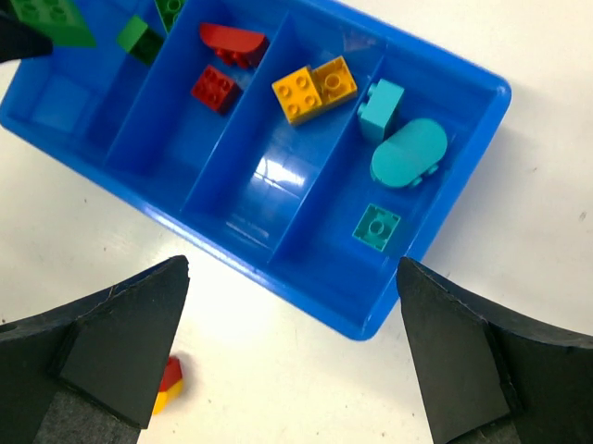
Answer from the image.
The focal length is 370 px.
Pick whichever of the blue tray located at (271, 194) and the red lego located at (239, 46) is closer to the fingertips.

The blue tray, it's closer.

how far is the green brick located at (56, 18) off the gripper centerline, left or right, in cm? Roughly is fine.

About 17 centimeters to the left, I think.

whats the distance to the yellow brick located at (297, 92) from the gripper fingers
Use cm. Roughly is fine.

About 19 centimeters.

